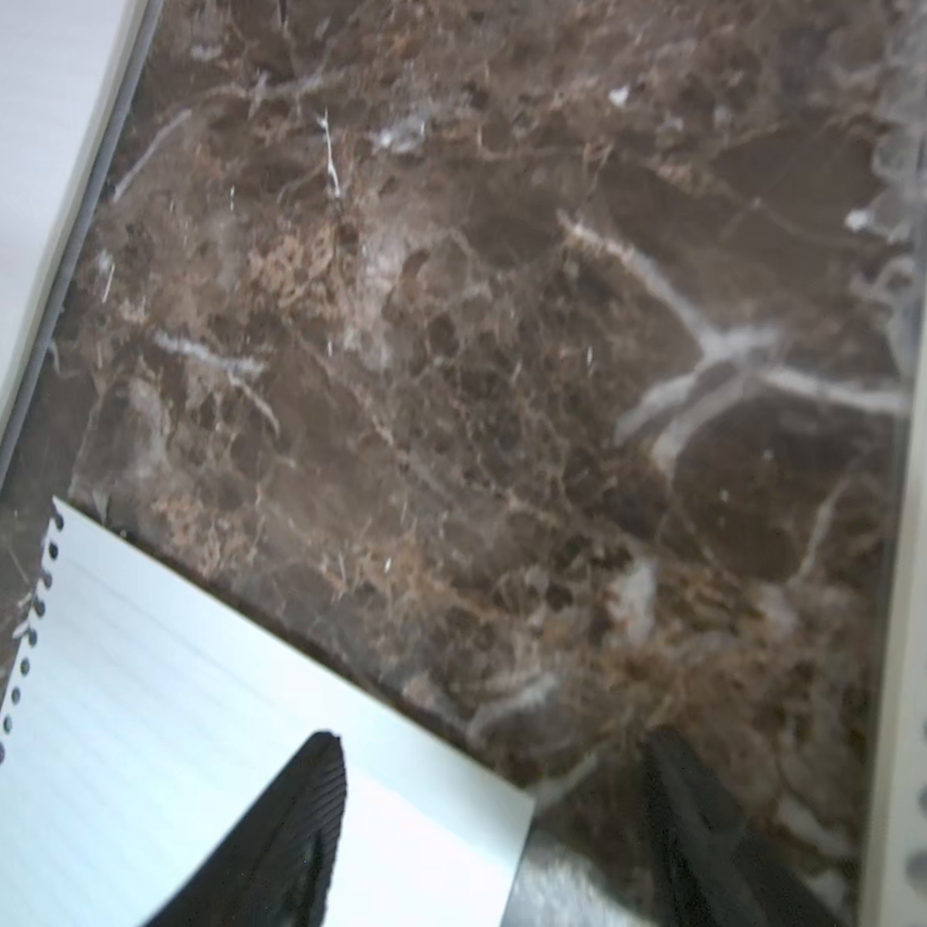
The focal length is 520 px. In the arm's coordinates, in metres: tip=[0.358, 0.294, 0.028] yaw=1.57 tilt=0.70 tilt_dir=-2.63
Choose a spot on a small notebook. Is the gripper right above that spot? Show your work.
Small notebook: pixel (163, 706)
Going straight down, the gripper lands at: (521, 729)
Gap right in the image: about -0.106 m
Gap up in the image: about -0.008 m, after correcting for the viewing angle (in raw pixels, the point is above the landing spot)
Image right, in the arm's axes = (cos(yaw), sin(yaw)) = (cos(1.57), sin(1.57)) = (0.001, 1.000)
Image up, in the arm's axes = (-sin(yaw), cos(yaw)) = (-1.000, 0.001)
Move = gap right * image right + gap up * image up = -0.106 * (0.001, 1.000) + (-0.008) * (-1.000, 0.001) = (0.008, -0.106) m
Target = tip + move = (0.358, 0.294) + (0.008, -0.106) = (0.366, 0.188) m
Distance to move = sqrt(0.008^2 + (-0.106)^2) = 0.106 m
Lined up (within 0.02 m)? 0.106 >= 0.02, so no
